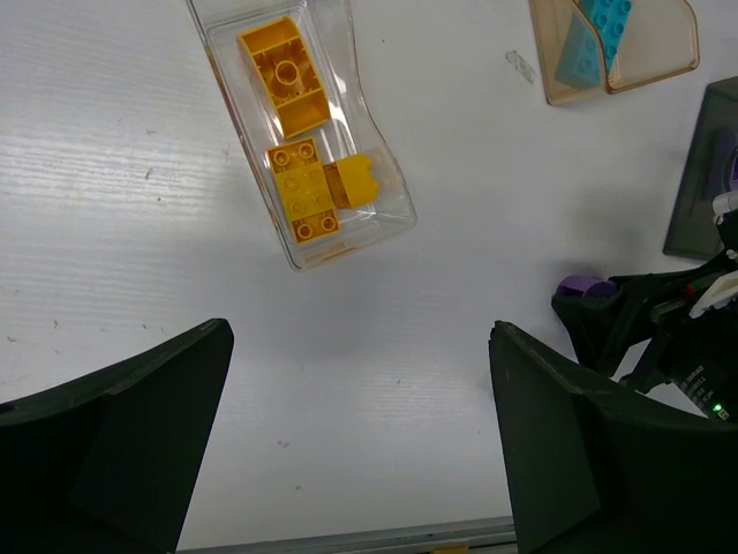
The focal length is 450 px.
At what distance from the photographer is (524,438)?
0.106m

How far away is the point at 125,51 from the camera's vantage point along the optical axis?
26.8 centimetres

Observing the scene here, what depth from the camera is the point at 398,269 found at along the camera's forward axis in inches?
13.44

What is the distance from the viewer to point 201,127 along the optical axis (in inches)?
11.29

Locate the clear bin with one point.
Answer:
(385, 173)

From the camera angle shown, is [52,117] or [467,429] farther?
[467,429]

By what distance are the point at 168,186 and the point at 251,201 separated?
0.171 feet

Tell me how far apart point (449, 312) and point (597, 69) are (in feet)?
0.691

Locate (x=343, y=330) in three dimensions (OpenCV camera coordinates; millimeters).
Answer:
(-19, 37, 338)

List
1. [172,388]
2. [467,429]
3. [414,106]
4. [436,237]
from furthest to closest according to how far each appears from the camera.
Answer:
[467,429] → [436,237] → [414,106] → [172,388]

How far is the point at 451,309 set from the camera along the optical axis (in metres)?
0.360

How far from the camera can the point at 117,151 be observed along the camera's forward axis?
0.276m

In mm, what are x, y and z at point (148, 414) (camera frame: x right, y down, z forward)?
(-49, 30, 99)

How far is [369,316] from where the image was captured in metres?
0.342

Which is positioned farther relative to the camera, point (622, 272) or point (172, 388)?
point (622, 272)

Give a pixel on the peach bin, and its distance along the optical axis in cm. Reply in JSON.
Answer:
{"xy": [663, 64], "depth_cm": 32.6}

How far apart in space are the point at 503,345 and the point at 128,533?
10.0 centimetres

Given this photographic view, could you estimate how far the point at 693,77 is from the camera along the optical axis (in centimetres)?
38.6

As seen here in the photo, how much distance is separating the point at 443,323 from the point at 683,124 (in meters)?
0.277
